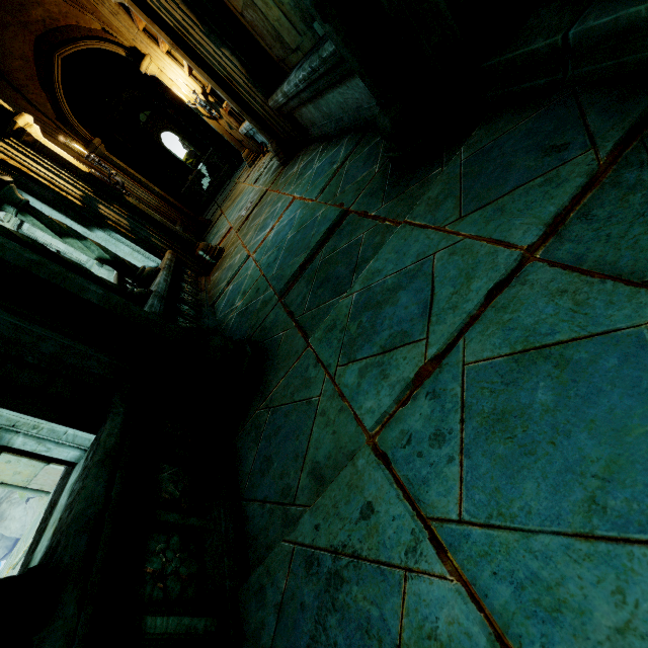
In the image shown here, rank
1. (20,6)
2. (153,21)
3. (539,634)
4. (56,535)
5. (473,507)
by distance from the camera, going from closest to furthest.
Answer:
(539,634)
(473,507)
(56,535)
(153,21)
(20,6)

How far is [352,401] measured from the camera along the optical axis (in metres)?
1.57

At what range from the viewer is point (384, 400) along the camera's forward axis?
1426 millimetres

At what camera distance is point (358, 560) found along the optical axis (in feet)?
3.74

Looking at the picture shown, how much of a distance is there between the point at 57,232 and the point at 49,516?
11.7 feet

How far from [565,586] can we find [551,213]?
1.22 meters

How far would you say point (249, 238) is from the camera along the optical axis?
5.10 m

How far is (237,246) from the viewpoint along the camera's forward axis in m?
5.46

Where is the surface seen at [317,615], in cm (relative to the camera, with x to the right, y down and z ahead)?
(-2, 103, 115)

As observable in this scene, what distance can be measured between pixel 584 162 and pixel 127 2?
619 cm

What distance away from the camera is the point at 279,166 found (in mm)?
6117

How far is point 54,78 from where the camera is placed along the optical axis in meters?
7.32

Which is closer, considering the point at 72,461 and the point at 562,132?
the point at 562,132

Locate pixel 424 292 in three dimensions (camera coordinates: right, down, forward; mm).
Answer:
(491, -155, 1579)

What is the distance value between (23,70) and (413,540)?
11.0m

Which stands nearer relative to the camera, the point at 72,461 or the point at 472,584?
the point at 472,584

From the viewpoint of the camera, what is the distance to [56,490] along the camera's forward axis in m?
1.85

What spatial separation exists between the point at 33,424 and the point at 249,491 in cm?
116

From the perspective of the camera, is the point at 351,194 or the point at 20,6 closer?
the point at 351,194

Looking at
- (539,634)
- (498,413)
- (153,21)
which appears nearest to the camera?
(539,634)

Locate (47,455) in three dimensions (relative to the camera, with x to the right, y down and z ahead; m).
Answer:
(-1.44, 0.68, 1.68)

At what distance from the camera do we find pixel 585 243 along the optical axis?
1188mm

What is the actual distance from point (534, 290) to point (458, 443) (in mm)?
637
